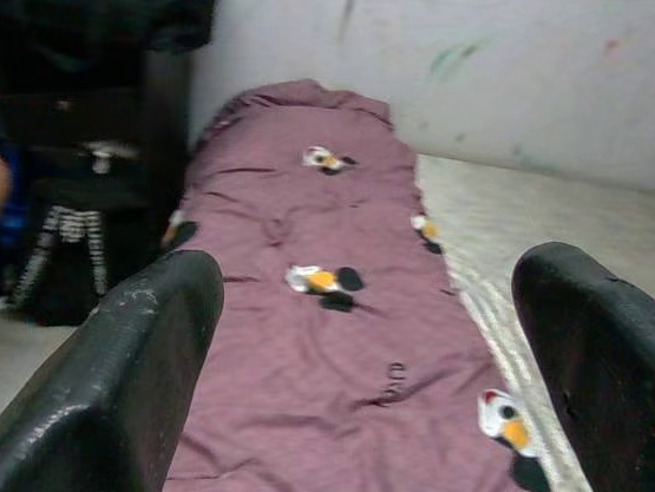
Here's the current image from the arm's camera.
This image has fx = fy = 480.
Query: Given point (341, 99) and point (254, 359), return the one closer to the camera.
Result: point (254, 359)
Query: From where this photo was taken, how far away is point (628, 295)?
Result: 2.8 inches
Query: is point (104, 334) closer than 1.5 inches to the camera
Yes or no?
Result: no
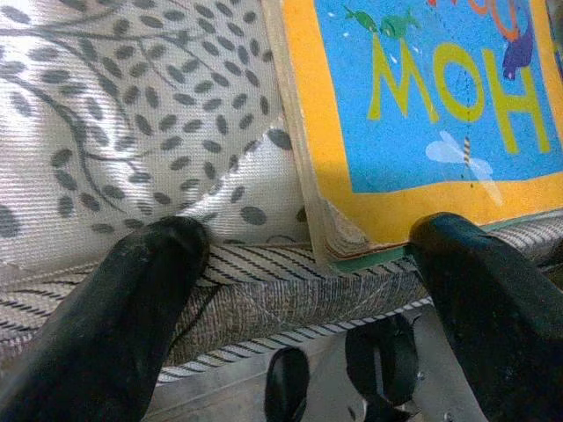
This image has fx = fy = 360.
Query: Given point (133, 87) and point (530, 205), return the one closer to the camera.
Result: point (133, 87)
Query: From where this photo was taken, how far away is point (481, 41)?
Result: 5.5 inches
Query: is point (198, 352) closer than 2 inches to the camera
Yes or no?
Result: no
